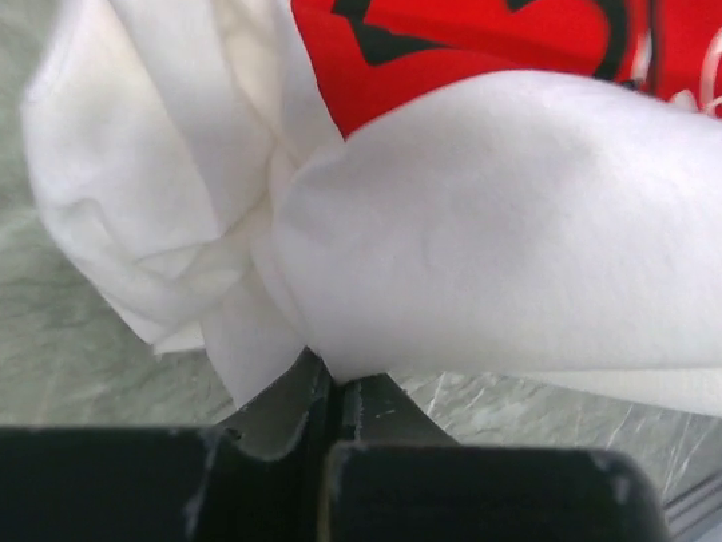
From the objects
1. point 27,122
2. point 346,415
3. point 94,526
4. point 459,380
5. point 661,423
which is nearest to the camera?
point 94,526

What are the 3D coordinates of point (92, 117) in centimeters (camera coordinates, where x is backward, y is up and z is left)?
(-16.5, 4.8, 8.4)

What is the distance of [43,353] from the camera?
18.7cm

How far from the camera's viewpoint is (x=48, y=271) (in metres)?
0.182

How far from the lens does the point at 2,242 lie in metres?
0.173

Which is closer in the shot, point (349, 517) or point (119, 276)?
point (349, 517)

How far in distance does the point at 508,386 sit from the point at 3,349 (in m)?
0.273

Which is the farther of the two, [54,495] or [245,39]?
[245,39]

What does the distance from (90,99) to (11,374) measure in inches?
3.90

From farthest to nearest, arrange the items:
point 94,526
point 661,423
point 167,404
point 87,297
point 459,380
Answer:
1. point 661,423
2. point 459,380
3. point 167,404
4. point 87,297
5. point 94,526

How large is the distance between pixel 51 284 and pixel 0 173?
4.0 cm

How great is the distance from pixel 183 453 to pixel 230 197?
0.157 meters

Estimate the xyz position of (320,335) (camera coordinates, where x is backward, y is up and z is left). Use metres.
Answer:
(-0.119, -0.015, 0.009)

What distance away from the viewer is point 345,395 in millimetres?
96

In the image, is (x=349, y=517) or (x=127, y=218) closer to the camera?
(x=349, y=517)

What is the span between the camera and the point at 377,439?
0.242ft

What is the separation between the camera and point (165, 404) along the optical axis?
216 millimetres

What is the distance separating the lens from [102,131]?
0.547ft

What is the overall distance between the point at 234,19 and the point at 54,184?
0.254 feet

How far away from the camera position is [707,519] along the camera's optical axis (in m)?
0.596

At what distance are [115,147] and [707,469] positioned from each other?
2.167 ft

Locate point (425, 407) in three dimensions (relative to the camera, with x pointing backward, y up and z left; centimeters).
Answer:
(-30.0, -7.9, -3.7)

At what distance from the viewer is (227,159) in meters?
0.178
